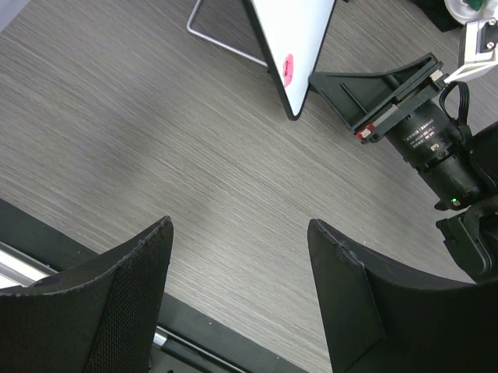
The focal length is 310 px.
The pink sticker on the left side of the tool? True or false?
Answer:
False
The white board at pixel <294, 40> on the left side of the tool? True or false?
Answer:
False
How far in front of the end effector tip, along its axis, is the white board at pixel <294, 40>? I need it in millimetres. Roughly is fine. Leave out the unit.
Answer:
191
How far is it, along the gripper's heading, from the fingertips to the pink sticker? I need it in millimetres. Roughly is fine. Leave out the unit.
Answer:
181
